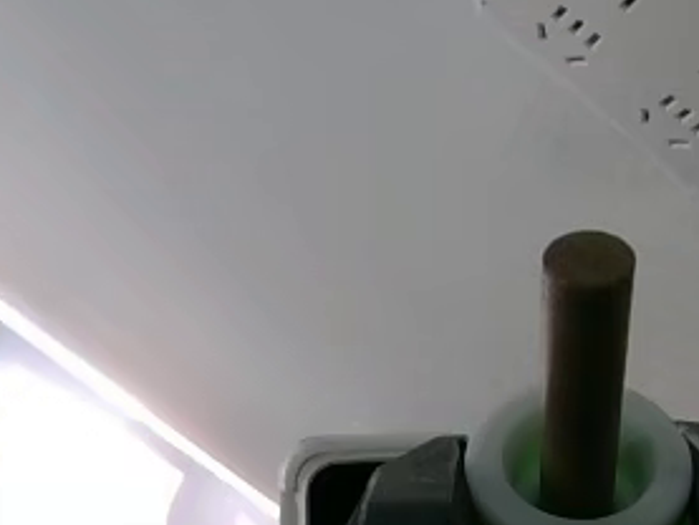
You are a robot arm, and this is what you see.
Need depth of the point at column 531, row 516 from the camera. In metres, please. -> 0.083 metres
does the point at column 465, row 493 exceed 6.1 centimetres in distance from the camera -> Yes
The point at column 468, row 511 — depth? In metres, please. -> 0.083 metres
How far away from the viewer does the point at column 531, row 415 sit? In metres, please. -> 0.092 metres
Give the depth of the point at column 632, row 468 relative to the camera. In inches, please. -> 3.5 inches
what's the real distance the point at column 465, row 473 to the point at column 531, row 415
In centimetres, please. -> 0.9 centimetres
